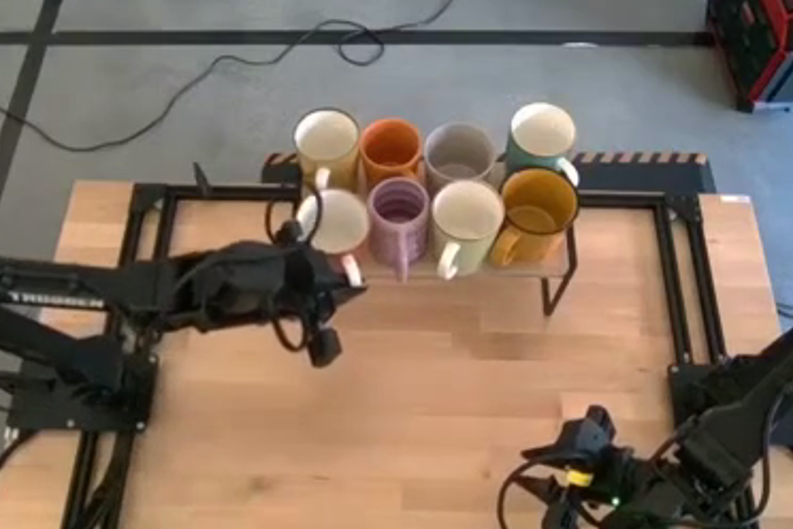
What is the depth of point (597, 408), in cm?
83.1
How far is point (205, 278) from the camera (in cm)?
73.5
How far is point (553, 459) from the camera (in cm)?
84.5
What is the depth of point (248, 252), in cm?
71.0
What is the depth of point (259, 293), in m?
0.709
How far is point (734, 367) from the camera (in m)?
0.909
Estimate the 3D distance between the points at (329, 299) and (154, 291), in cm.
20.3
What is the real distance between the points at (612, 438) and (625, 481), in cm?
10.2
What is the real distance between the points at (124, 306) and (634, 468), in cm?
57.6
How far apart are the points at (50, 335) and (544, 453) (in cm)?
63.6
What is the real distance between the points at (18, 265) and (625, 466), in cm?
68.0
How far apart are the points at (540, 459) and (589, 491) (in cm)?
9.5
